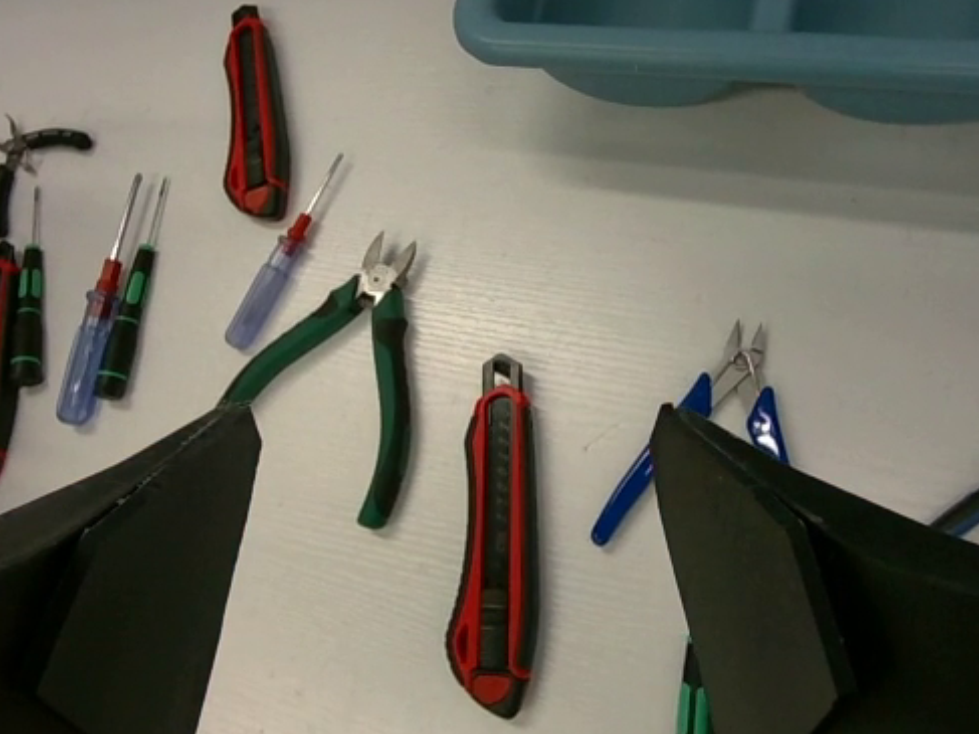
I'd like the distance from the camera to the green-handled screwdriver at (123, 340). In inches, please. Digits only.
18.4
From the wrist camera, does the black handle at (29, 316) show up left or right of the gripper?
left
Side of the green-handled screwdriver at (123, 340) with respect to the end effector: left or right?
left
Distance from the jaw tips to the black handle at (29, 316) along the approach axis in inches? Digits only.
9.5
